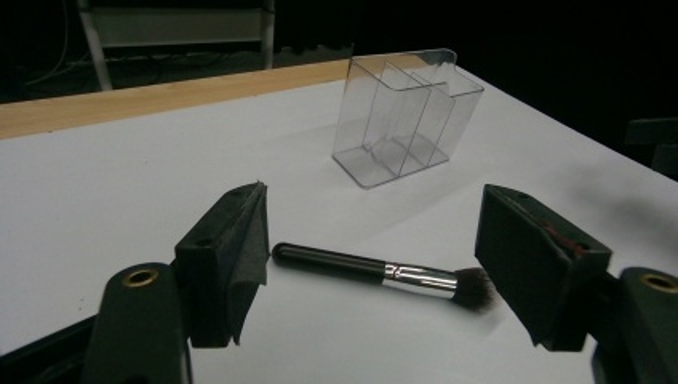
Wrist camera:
The brush near [376, 274] and the spot at pixel [642, 192] differ in depth, and the closer of them is the brush near [376, 274].
Relative to the camera, the spot at pixel [207, 239] sits at a depth of 70 mm.
The spot at pixel [83, 148] is at a depth of 296 mm.
The camera is separated from the spot at pixel [328, 136] by 378 mm.
From the lens, the spot at pixel [613, 186] is about 415 mm away.
Between the brush near [376, 274] and the spot at pixel [602, 162], the distance is 395 mm.
